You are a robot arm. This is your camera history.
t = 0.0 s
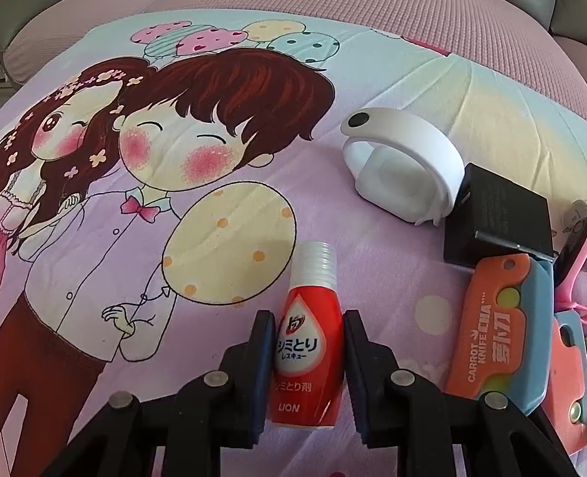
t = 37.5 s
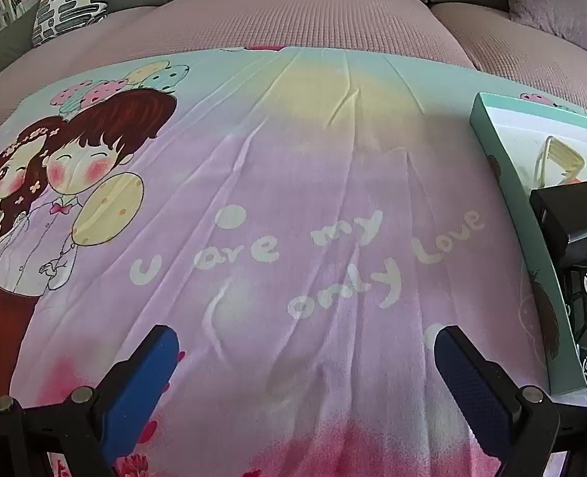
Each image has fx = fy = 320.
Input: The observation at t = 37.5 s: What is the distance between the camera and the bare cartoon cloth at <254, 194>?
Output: I'd estimate 19.6 cm.
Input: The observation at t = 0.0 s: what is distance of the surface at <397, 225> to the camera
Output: The camera is 14.5 cm from the surface at <397, 225>.
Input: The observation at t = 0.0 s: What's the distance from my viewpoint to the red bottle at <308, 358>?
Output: 9.8 cm from the camera.
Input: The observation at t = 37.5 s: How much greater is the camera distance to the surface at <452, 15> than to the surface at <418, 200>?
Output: About 35.1 cm.
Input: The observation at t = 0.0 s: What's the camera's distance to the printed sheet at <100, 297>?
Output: The printed sheet at <100, 297> sits about 12.9 cm away.
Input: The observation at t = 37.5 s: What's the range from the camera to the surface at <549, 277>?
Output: The camera is 12.5 cm from the surface at <549, 277>.
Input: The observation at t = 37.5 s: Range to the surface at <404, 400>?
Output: Maybe 12.3 cm.
